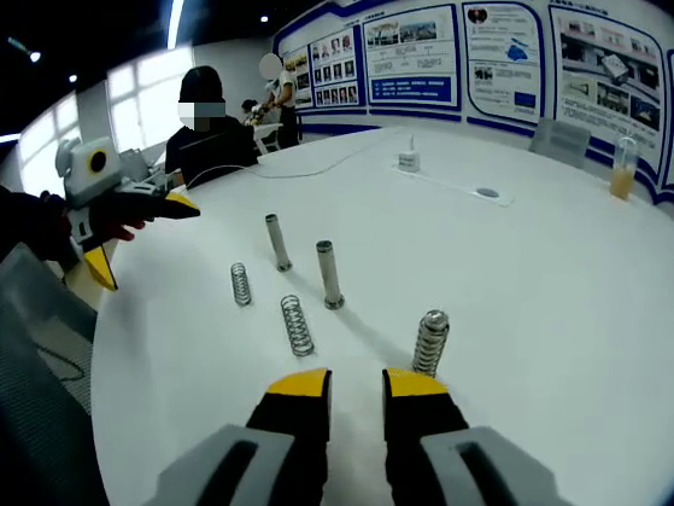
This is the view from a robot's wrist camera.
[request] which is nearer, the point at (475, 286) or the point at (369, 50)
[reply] point at (475, 286)
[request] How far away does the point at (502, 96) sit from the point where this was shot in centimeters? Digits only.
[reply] 141.6
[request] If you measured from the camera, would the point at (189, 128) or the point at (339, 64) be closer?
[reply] point at (189, 128)
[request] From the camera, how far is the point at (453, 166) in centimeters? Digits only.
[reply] 50.2
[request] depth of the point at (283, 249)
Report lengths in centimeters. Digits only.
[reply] 24.5
